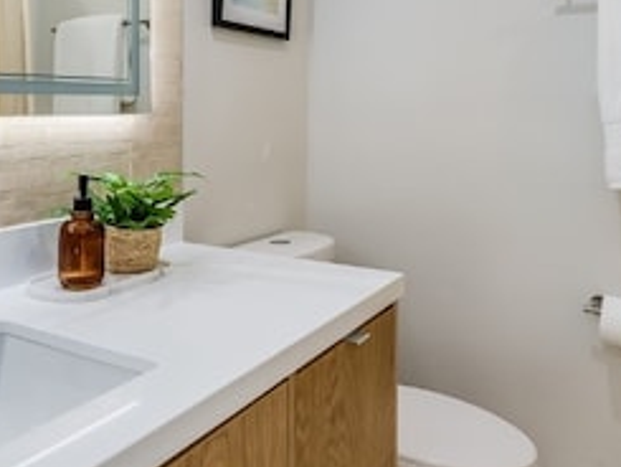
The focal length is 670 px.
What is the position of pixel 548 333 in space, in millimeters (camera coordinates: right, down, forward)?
(593, 234, 1827)

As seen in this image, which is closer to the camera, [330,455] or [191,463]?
[191,463]

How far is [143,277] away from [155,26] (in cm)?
57

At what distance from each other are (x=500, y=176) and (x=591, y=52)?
384 millimetres

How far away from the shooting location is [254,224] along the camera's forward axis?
1.83 meters

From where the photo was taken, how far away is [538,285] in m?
1.82

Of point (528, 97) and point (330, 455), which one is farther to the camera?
point (528, 97)

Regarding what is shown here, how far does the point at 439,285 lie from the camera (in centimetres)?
194

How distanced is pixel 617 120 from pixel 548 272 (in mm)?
432

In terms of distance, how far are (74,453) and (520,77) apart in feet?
4.90

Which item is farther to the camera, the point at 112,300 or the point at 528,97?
the point at 528,97

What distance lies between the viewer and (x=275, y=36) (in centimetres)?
180

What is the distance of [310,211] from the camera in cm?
210

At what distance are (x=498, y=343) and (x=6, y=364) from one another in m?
1.32

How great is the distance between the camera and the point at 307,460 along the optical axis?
3.19ft

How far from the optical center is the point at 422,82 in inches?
73.7

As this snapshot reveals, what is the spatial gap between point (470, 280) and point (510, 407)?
33 centimetres

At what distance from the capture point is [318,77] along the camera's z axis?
202 cm

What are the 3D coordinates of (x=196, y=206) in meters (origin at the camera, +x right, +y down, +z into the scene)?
(-0.27, -0.07, 1.58)

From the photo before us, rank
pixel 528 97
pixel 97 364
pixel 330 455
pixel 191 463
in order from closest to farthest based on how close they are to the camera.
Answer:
1. pixel 191 463
2. pixel 97 364
3. pixel 330 455
4. pixel 528 97

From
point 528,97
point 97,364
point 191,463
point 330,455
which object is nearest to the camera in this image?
point 191,463

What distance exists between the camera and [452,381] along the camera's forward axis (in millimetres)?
1966

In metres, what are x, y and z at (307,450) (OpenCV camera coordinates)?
(-0.01, 0.28, 0.97)
